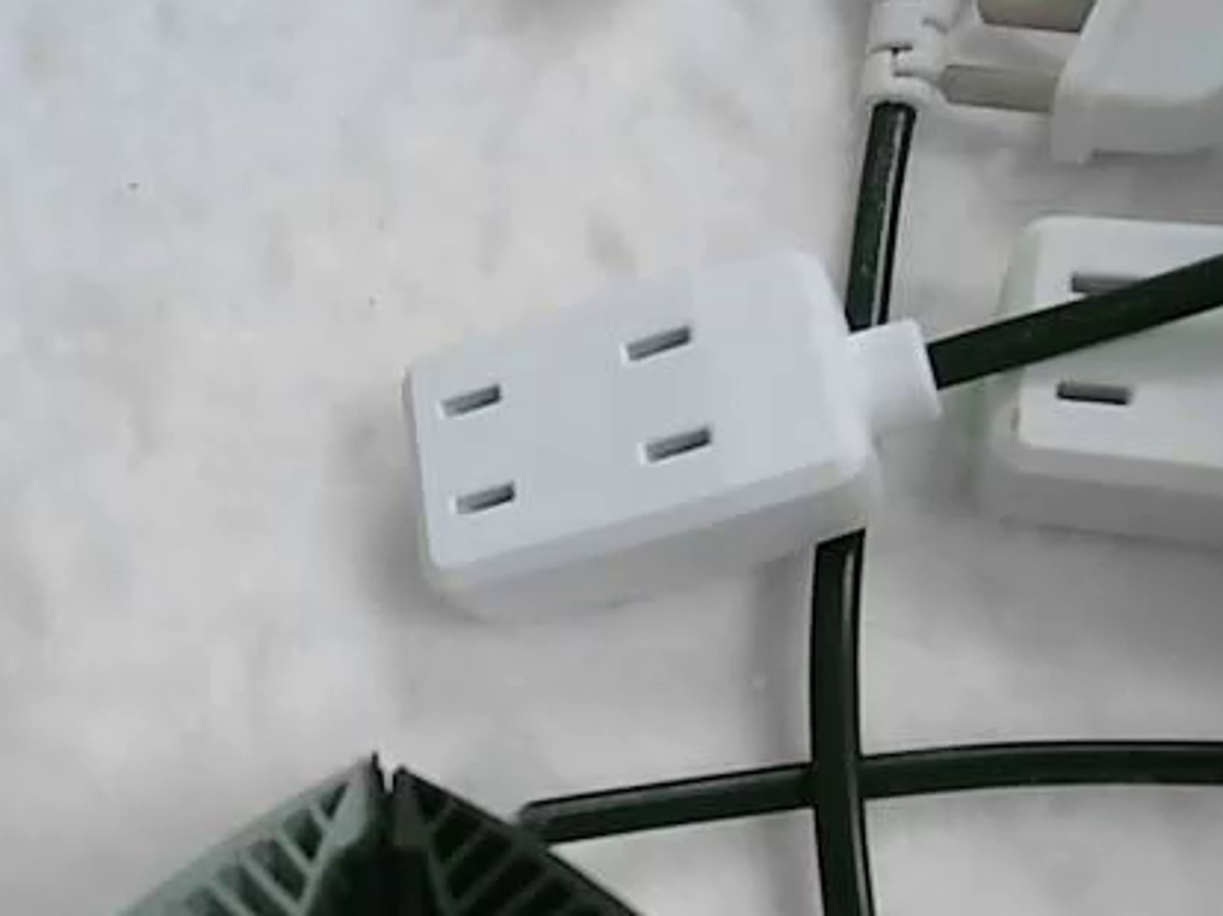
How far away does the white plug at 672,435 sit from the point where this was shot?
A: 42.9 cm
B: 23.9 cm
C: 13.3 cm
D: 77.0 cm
C

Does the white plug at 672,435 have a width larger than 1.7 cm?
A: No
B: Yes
B

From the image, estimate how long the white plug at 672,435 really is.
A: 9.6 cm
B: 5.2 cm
B

